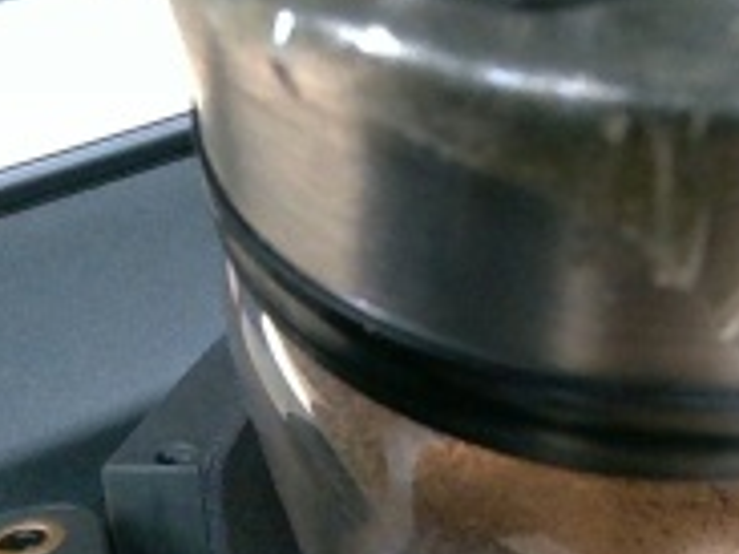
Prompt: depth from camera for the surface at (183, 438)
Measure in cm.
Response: Roughly 7.8 cm.

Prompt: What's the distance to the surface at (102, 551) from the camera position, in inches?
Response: The depth is 2.7 in.

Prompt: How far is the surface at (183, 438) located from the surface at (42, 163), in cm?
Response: 23.1 cm

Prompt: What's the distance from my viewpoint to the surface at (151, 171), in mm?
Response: 283 mm from the camera.

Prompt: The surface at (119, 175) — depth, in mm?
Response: Roughly 282 mm.

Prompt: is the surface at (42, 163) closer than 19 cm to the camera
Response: No.

